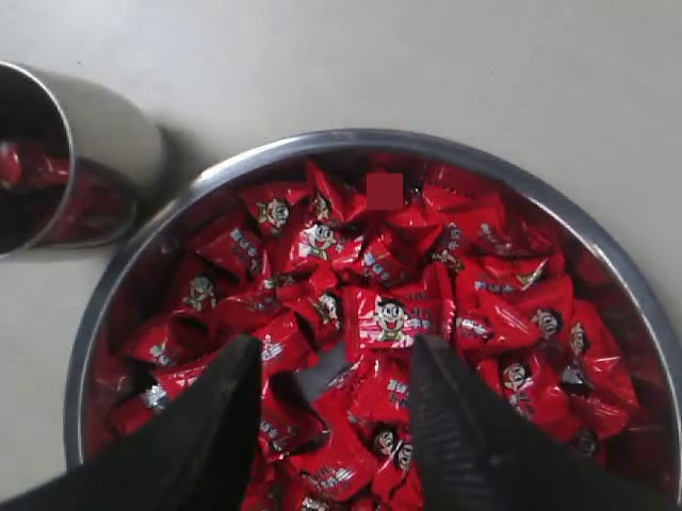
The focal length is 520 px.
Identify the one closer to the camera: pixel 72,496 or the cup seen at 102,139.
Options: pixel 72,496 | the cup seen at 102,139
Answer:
pixel 72,496
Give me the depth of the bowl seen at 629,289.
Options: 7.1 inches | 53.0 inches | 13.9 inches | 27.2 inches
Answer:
7.1 inches
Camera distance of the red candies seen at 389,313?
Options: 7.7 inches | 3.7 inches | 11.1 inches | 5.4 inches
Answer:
7.7 inches
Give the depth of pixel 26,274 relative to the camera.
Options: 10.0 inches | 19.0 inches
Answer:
10.0 inches
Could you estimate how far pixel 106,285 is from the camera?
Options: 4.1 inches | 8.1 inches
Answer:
8.1 inches
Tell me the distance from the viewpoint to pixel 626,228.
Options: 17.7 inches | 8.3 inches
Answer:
8.3 inches
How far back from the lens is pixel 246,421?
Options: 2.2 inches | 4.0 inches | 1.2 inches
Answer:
4.0 inches
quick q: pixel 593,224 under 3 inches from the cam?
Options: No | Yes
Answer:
No
